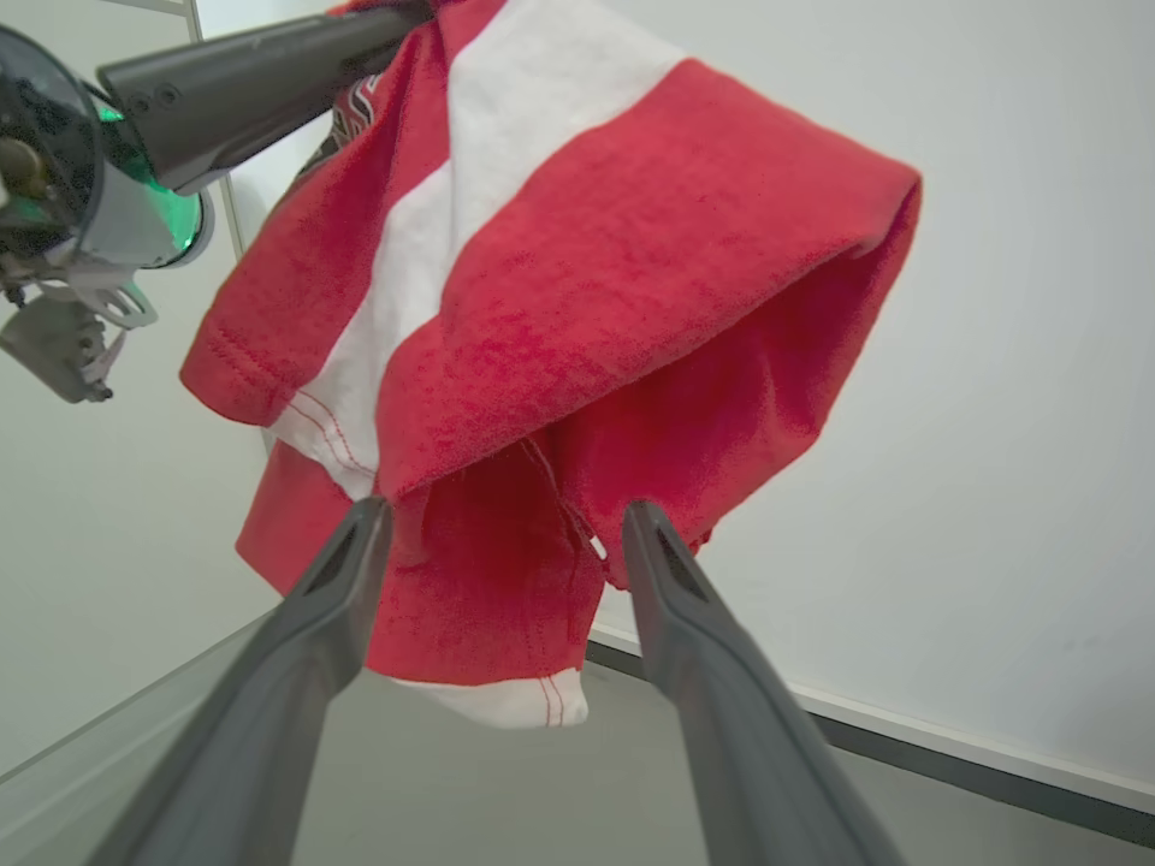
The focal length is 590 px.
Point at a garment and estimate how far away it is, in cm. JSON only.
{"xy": [540, 320], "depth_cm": 11.6}
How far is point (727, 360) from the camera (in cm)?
14.2
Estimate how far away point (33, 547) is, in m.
0.63
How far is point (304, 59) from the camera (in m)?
0.14
